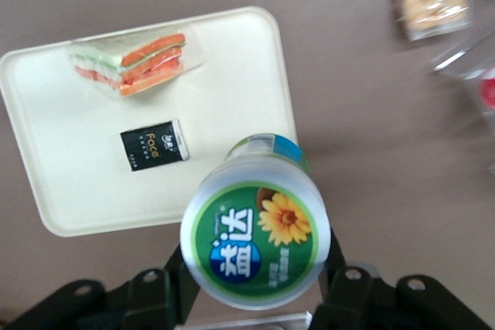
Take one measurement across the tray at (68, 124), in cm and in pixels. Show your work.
Physical size ≈ 38.7 cm
Edge pixels: (20, 150), (290, 99)
Size in pixels = √((290 - 20)² + (150 - 99)²) = 275 px
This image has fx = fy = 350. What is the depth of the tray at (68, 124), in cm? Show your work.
Depth = focal length · physical size / size in pixels = 350 · 38.7 / 275 = 49.3 cm
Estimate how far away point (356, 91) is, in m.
0.449
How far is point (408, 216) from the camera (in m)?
0.479
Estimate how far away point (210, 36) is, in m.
0.443
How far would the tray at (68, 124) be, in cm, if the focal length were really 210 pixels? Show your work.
Depth = focal length · physical size / size in pixels = 210 · 38.7 / 275 = 29.6 cm
